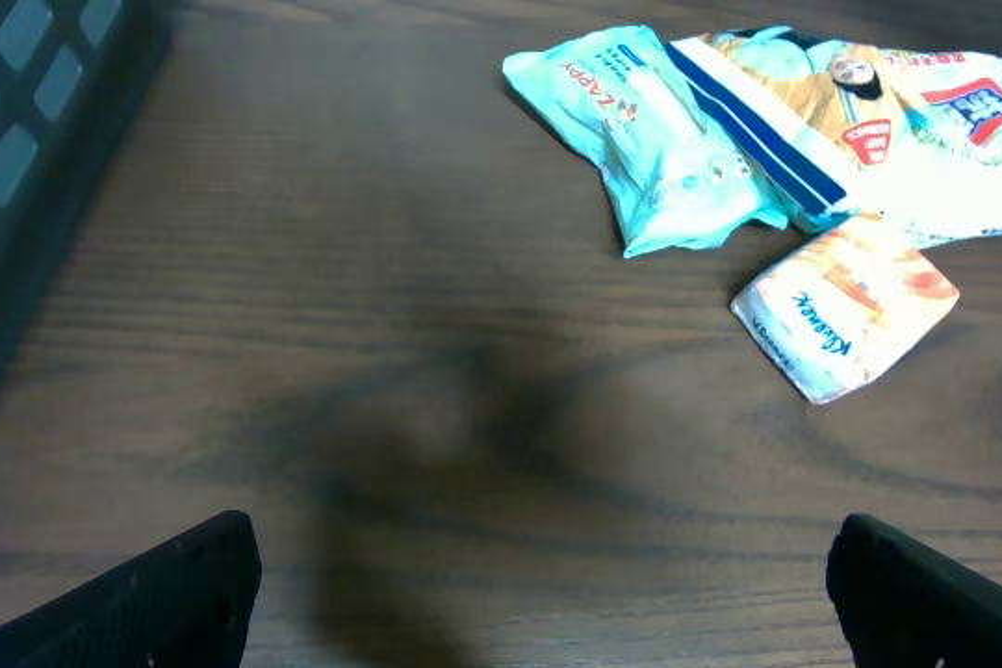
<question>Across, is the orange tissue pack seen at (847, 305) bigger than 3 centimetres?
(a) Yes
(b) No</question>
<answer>(a)</answer>
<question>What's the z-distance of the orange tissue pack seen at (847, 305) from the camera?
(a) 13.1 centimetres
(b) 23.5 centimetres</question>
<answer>(b)</answer>
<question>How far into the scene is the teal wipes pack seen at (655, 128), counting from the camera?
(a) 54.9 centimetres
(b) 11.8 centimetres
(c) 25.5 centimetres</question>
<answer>(c)</answer>
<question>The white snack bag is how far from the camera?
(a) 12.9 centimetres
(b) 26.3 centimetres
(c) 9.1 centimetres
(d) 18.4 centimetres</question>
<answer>(b)</answer>
